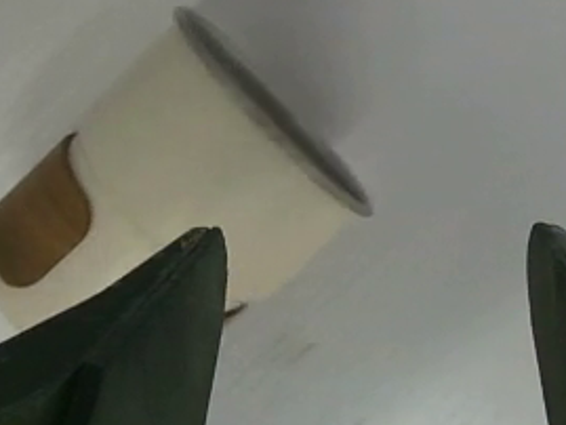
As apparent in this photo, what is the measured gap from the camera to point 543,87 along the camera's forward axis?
0.892 ft

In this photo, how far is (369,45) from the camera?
27.0 centimetres

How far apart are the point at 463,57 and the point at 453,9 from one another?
0.055ft

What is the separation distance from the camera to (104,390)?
90mm

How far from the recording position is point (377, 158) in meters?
0.28

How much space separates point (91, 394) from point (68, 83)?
0.20m

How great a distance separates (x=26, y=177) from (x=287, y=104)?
0.278ft

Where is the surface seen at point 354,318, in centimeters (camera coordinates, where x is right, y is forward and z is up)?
(2.5, 28.4, -3.6)

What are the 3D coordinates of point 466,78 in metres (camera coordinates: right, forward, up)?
(0.062, 0.272, 0.045)

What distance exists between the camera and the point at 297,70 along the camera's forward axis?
27.2cm

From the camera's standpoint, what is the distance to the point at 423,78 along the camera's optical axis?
27.2 centimetres

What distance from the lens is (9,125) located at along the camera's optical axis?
27.5 centimetres

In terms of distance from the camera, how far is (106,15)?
27.0 cm

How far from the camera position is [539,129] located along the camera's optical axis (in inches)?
10.79

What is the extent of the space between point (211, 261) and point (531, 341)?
0.584 ft

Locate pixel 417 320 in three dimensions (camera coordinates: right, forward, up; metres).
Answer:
(0.047, 0.284, -0.037)
